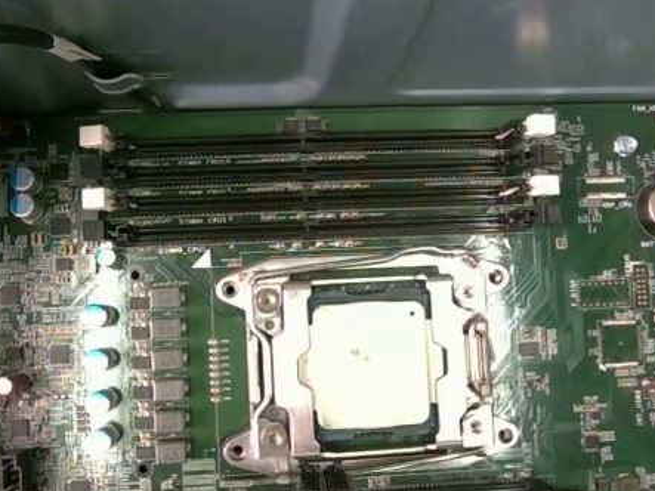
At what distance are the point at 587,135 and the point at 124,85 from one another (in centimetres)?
16.6

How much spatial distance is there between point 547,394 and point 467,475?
41 millimetres

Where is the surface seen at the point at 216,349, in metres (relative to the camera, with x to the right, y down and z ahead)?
(-0.039, 0.036, 0.201)

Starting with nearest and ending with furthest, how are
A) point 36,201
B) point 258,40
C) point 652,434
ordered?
1. point 258,40
2. point 36,201
3. point 652,434

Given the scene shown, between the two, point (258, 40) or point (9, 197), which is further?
point (9, 197)

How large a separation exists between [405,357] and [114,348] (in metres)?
0.10

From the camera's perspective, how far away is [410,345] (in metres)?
0.20

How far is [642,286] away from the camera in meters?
0.22

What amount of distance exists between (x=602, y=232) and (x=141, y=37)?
6.80 inches

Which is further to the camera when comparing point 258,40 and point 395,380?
point 395,380

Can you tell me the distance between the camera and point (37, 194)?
20.1 cm

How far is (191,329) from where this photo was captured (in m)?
0.20

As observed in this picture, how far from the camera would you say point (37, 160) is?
203mm

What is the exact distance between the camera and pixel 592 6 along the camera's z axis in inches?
6.36

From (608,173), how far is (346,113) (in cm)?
10.0

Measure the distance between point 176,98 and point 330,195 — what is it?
0.06m

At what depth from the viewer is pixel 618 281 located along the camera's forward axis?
0.22m

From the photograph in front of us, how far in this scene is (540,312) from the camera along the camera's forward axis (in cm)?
21.6

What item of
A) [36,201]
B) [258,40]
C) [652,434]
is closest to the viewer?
[258,40]

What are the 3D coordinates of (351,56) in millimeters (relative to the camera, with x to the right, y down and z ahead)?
(7, -57, 182)

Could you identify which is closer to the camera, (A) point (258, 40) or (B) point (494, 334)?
(A) point (258, 40)

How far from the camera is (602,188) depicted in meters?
0.23

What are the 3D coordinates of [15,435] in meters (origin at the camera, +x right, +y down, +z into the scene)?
(-0.107, 0.065, 0.190)
